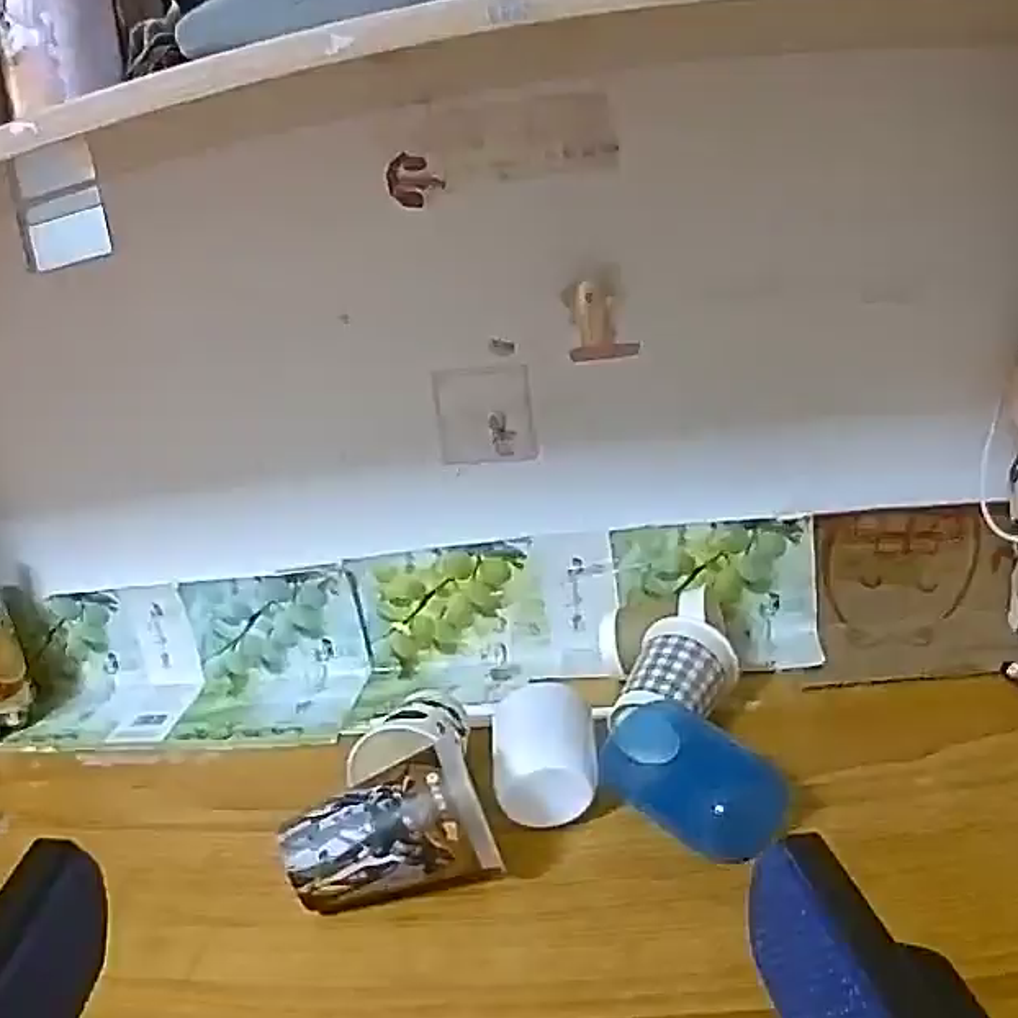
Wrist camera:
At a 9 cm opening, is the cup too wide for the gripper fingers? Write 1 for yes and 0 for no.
0

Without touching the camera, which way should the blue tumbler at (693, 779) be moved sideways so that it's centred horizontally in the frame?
left

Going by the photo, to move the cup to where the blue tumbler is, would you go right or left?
right

